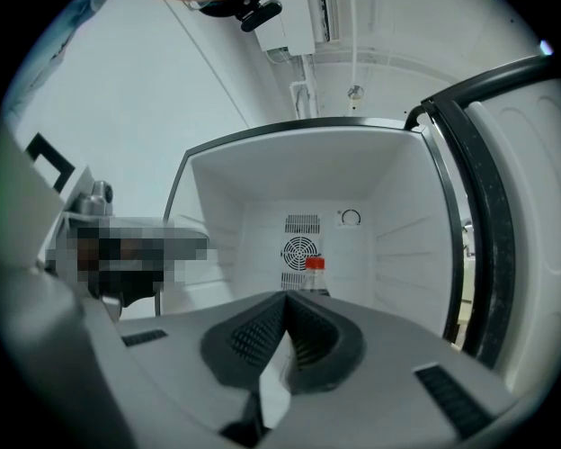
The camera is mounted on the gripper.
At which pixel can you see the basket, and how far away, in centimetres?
Basket not visible
Camera distance of the point at [208, 207]? In centimetres, please. Number only.
26.8
